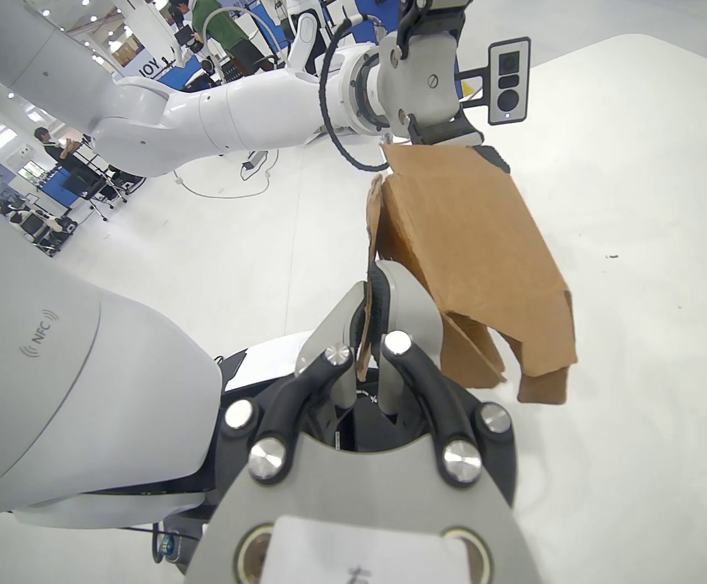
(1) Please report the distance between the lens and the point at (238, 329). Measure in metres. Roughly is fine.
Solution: roughly 1.30 m
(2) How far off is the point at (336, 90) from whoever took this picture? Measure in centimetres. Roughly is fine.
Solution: roughly 26 cm
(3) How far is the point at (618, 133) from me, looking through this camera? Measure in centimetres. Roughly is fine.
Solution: roughly 37 cm
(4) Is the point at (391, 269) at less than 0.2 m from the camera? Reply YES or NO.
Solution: YES
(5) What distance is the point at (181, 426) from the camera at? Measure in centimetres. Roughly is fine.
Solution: roughly 27 cm
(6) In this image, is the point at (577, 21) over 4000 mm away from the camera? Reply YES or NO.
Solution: NO
